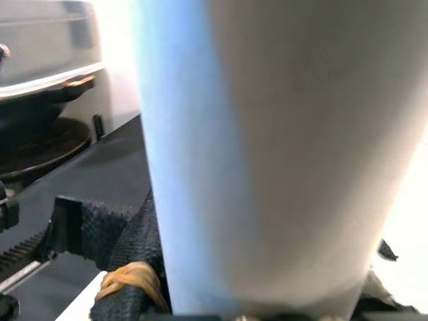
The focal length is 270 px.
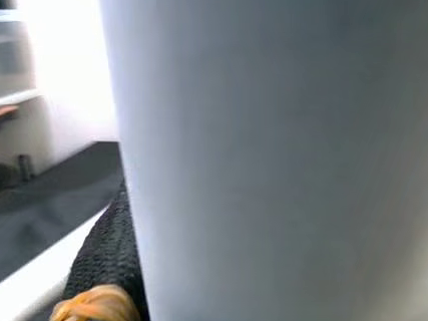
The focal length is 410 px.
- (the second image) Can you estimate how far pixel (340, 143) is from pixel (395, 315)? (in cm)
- about 3.0 centimeters
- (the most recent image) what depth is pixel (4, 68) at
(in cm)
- about 58.0 centimeters
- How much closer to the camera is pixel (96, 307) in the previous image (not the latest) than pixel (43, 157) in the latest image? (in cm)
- 60.5 centimeters
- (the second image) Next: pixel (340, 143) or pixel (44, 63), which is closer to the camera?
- pixel (340, 143)
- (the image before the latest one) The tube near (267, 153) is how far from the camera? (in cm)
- about 4.4 centimeters
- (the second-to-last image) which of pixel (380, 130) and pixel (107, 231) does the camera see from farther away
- pixel (107, 231)
